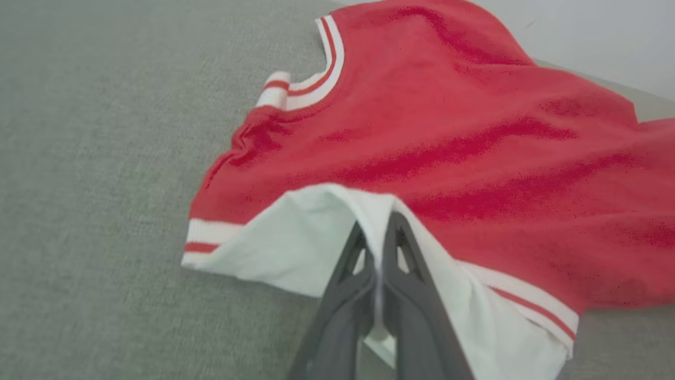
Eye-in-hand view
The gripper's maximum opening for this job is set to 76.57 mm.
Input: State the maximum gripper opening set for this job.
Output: The maximum gripper opening is set to 76.57 mm.
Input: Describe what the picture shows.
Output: A dark two-fingered gripper pinches the white part of a red garment with white-and-red striped trim, lying on a grey surface.
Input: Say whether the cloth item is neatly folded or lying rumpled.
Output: It is lying rumpled, with part of it being lifted.
Input: Compute the depth of pixel (610,249) in camera coordinates. Give it in centimetres.
Output: Around 17.0 cm.
